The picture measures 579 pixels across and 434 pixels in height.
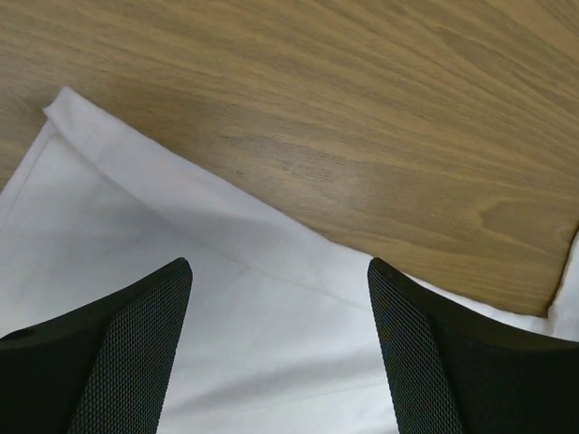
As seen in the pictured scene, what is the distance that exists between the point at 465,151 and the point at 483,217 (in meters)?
0.053

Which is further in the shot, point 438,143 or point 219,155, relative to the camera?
point 438,143

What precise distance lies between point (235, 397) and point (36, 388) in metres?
0.154

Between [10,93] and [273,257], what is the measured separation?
0.423 feet

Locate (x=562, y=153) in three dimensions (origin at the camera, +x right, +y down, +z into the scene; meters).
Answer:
(0.216, -0.050, 0.285)

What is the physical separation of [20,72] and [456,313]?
0.543ft

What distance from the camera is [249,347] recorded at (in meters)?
0.196

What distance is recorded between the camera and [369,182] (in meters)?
0.211

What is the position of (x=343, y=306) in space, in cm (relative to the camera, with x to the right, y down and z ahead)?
(3.2, 5.3, 21.8)

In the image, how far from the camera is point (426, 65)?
0.212m

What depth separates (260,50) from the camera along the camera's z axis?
0.557 feet

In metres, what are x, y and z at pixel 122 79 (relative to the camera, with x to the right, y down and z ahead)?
(-0.068, -0.055, 0.148)

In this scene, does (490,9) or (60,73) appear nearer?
(60,73)

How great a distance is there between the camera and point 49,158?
14.3cm

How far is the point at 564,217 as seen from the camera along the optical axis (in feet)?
0.995

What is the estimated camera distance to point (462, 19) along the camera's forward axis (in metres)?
0.217

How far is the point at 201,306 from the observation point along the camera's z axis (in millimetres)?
181

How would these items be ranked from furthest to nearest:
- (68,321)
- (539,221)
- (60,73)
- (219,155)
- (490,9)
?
(539,221)
(490,9)
(219,155)
(60,73)
(68,321)

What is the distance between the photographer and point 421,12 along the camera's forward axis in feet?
0.667

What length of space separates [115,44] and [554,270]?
36.2 centimetres

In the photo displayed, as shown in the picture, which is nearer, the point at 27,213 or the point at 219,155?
the point at 27,213

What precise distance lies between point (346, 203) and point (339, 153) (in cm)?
2.8

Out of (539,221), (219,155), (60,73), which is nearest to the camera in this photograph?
(60,73)
